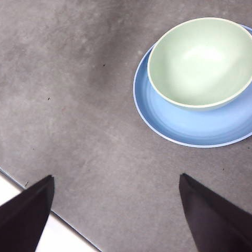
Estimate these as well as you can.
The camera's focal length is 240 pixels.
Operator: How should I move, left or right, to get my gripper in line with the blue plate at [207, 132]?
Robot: Right.
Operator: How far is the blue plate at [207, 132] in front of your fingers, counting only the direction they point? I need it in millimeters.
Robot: Approx. 199 mm.
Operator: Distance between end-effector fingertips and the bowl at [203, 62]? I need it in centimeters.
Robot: Approx. 30.7 cm.
